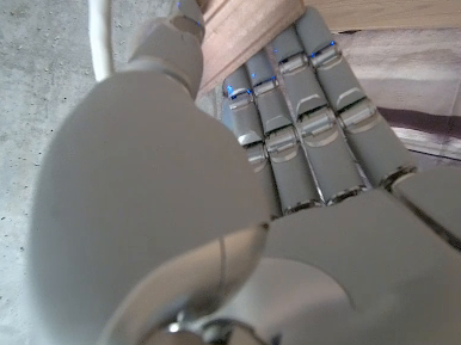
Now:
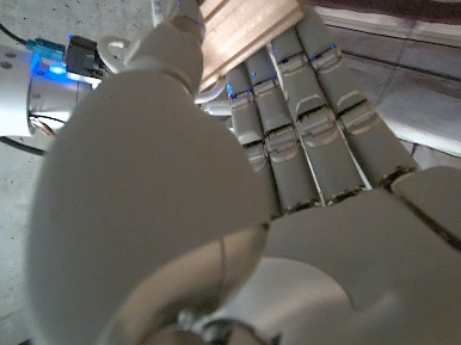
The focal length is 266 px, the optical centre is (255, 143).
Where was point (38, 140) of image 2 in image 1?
hidden
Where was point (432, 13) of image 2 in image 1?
out of view
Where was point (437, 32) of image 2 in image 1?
out of view
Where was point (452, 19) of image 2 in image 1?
out of view
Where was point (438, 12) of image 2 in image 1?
out of view
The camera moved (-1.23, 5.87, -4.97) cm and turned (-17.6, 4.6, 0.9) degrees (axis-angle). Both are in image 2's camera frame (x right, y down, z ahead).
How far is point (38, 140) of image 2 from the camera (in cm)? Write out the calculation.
In image 1: hidden, so can't triangulate
Estimated depth: about 76.0 cm
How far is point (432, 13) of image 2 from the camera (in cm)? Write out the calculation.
In image 1: out of view, so can't triangulate
Estimated depth: about 48.9 cm
